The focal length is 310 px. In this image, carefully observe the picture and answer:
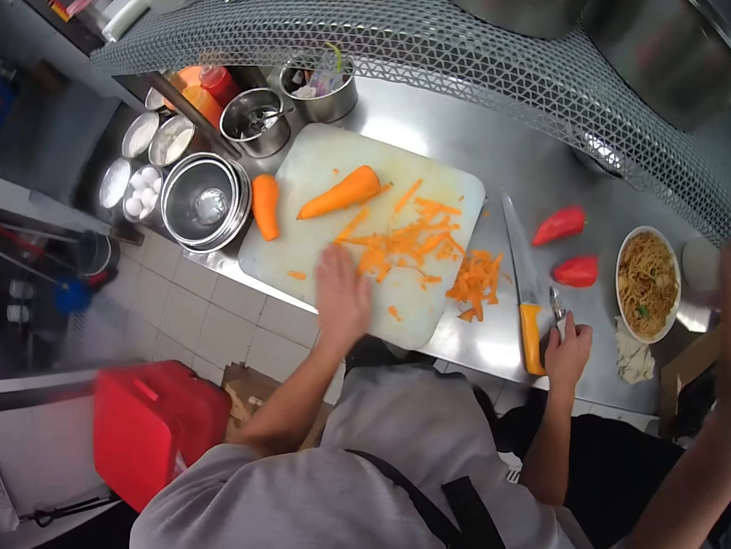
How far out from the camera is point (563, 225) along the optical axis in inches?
19.70

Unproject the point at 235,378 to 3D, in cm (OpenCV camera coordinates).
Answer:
(-66.4, 53.5, 140.9)

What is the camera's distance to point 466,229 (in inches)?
20.87

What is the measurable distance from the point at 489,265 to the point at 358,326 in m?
0.257

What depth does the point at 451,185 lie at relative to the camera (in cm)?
54.7

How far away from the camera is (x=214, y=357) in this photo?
4.723 ft

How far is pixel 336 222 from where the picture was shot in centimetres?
55.0

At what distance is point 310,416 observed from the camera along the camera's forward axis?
42.5 cm

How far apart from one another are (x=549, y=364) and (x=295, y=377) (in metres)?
0.425

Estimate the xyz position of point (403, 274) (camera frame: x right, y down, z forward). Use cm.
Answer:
(6.5, 0.0, 52.4)

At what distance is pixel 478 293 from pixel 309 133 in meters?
0.459

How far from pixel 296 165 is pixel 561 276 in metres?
0.556

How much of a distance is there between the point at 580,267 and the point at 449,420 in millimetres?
391

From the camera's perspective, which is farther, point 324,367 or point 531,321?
point 531,321

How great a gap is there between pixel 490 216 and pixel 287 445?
21.12 inches

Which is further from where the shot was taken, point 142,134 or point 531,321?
point 142,134

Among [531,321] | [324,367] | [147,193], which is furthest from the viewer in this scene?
[147,193]

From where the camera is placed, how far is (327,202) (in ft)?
1.699

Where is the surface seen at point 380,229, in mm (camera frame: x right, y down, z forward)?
(27, -80, 538)

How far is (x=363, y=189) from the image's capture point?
51.2 centimetres

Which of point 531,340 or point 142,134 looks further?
point 142,134

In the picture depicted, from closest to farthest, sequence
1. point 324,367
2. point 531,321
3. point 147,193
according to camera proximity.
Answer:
point 324,367 < point 531,321 < point 147,193

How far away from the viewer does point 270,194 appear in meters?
0.525
